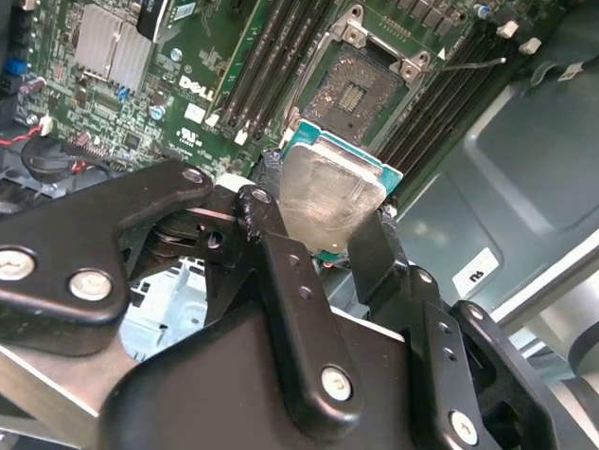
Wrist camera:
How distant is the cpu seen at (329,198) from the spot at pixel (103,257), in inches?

Around 3.7 inches.

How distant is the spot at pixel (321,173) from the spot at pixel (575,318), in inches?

Around 12.1 inches.

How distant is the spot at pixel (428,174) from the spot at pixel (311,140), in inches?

Around 7.8 inches.

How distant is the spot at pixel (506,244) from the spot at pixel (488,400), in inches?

Around 5.4 inches.

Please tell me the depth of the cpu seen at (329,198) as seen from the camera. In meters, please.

It's about 0.146 meters away.

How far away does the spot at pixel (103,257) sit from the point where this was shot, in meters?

Roughly 0.066 meters.

